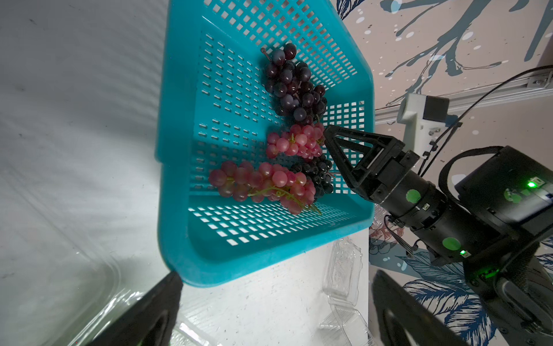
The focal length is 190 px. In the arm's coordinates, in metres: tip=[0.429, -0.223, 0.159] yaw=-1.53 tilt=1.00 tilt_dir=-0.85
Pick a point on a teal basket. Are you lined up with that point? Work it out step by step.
Teal basket: pixel (221, 238)
Where the gripper would land, going straight down: (230, 261)
Error right in the picture ~ 0.008 m, after correcting for the viewing angle (in raw pixels, the point is left of the landing spot)
Error up in the picture ~ 0.008 m
Picture right, in the arm's axes = (cos(yaw), sin(yaw)) = (cos(-1.53), sin(-1.53)) = (0.041, -0.999)
Picture up, in the arm's axes = (-sin(yaw), cos(yaw)) = (0.999, 0.041)
Move = error right * picture right + error up * picture up = 0.008 * (0.041, -0.999) + 0.008 * (0.999, 0.041) = (0.008, -0.008) m
New position = tip + move = (0.429, -0.223) + (0.008, -0.008) = (0.437, -0.231) m
Length of the move = sqrt(0.008**2 + (-0.008)**2) = 0.011 m
Lined up (within 0.02 m)? 0.011 < 0.02, so yes
